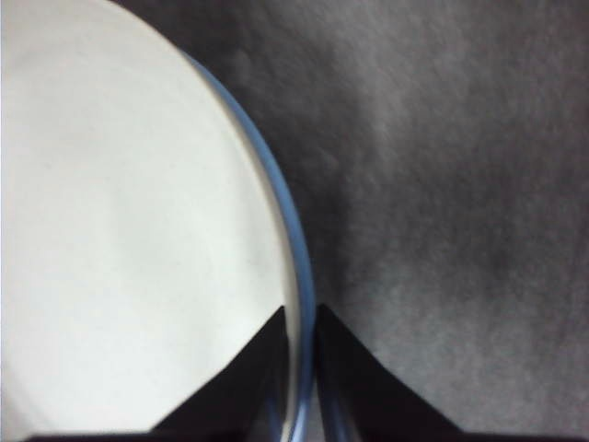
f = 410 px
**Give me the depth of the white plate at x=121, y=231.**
17.5 centimeters.

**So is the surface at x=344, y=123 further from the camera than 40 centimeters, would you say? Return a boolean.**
False

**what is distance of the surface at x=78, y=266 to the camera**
18.4 centimeters.

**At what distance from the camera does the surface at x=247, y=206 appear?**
14.7 centimeters.

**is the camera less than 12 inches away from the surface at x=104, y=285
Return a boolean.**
True

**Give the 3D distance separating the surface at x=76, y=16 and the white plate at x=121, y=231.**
8.2 centimeters.

